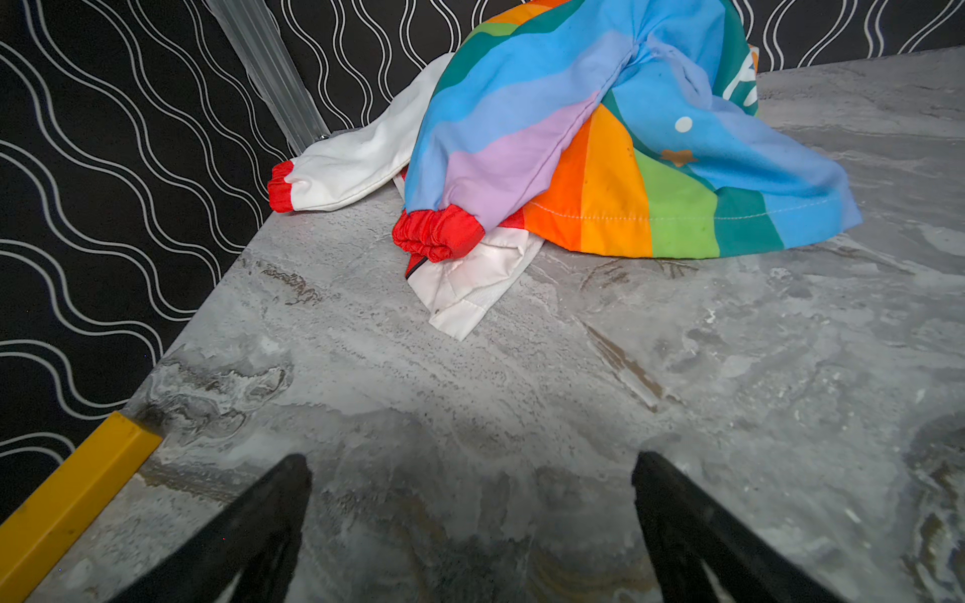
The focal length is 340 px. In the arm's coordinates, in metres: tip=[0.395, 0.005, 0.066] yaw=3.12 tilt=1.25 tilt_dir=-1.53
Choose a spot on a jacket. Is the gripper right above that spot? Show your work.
Jacket: pixel (627, 156)
Where the gripper would land: (498, 526)
Gap right in the picture ≈ 0.092 m
Gap up in the picture ≈ 0.157 m
Picture right, in the arm's axes = (cos(yaw), sin(yaw)) = (cos(3.12), sin(3.12)) = (-1.000, 0.022)
Picture up, in the arm's axes = (-sin(yaw), cos(yaw)) = (-0.022, -1.000)
Move = gap right · picture right + gap up · picture up = 0.092 · (-1.000, 0.022) + 0.157 · (-0.022, -1.000) = (-0.095, -0.155) m
New position = tip + move = (0.395, 0.005) + (-0.095, -0.155) = (0.300, -0.150) m
Distance to move = √((-0.095)² + (-0.155)²) = 0.182 m
Lined up (within 0.02 m)? 0.182 ≥ 0.02, so no
